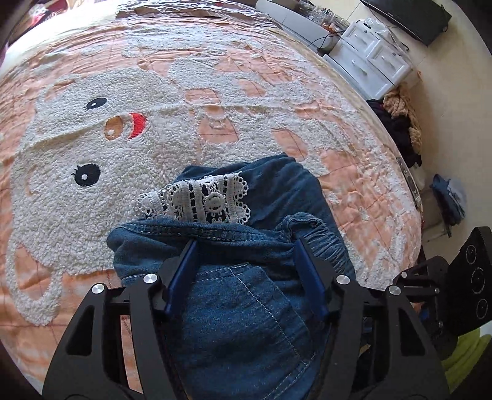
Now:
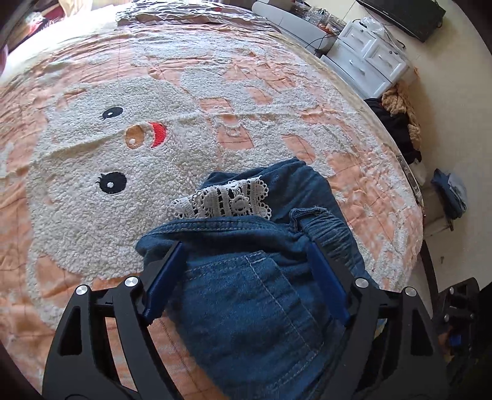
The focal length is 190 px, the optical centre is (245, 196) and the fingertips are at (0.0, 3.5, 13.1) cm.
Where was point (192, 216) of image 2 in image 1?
[160, 212]
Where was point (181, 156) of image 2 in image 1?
[157, 148]
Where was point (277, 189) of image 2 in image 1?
[258, 187]
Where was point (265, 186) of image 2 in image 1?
[245, 184]
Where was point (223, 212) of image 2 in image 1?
[194, 210]
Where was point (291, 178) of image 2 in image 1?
[275, 175]
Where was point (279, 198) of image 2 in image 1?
[261, 197]
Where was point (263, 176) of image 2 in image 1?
[243, 173]
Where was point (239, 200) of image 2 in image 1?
[214, 198]
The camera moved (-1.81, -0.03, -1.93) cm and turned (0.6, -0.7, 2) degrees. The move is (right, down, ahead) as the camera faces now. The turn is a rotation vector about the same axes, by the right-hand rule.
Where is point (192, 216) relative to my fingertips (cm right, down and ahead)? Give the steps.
Same point in image 1: (160, 212)
Lens distortion: too large to triangulate
Depth ≈ 13.6 cm
Right of the camera = (x − centre x) × depth ÷ focal length = (192 − 245) × 13.6 ÷ 190 = -3.8 cm
Down from the camera = (y − centre y) × depth ÷ focal length = (216 − 196) × 13.6 ÷ 190 = 1.4 cm
Offset = (right, down, depth) − fingertips = (-3.8, 1.4, 13.6) − (0.0, 3.5, 13.1) = (-3.8, -2.1, 0.5) cm
Between the fingers? maybe
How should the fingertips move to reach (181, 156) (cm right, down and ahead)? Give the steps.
Same point in image 1: (157, 148)
Lens distortion: too large to triangulate
Depth ≈ 18.6 cm
Right of the camera ≈ -6.7 cm
Down from the camera ≈ -4.2 cm
Offset = (right, down, depth) − fingertips = (-6.7, -4.2, 18.6) − (0.0, 3.5, 13.1) = (-6.7, -7.7, 5.5) cm
Between the fingers? no
